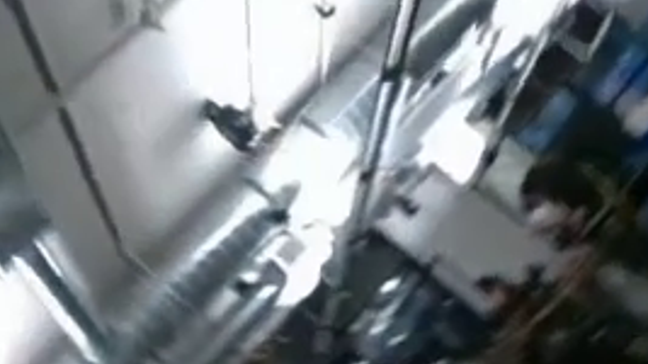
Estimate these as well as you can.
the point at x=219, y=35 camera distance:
386.5 cm
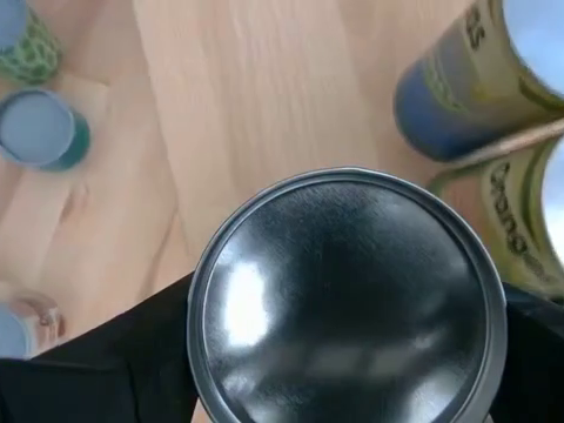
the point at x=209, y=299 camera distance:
8.1 cm
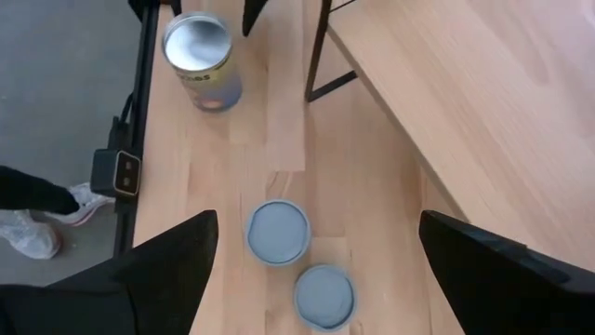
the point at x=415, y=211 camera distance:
36.1 cm
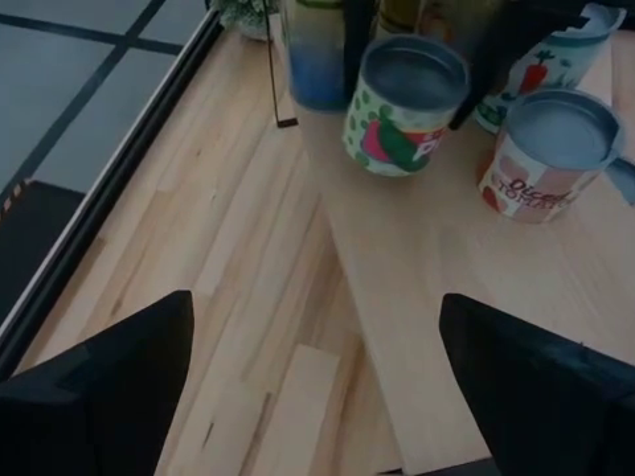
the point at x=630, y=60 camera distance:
58.6 cm
